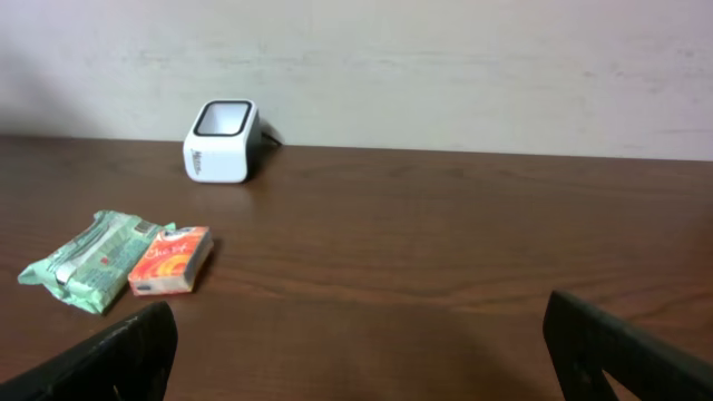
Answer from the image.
### To find the packet located at 90,258 in a copy of this photo flipped top-to-bottom, should you look on the right or left?
left

### Measuring sideways from the packet located at 90,258, which edge of the frame, right or left, could a ruler reach in the shortest distance?
left

### Using a heat-style depth colormap where near is light and far is dark, would the packet located at 90,258 or the scanner located at 223,142 be the darker patch? Answer the packet located at 90,258 or the scanner located at 223,142.
the scanner

### A rangefinder aimed at the scanner located at 223,142 accidentally measured the packet located at 90,258 instead. Is the resulting reading for the scanner located at 223,142 too high or too low?
too low

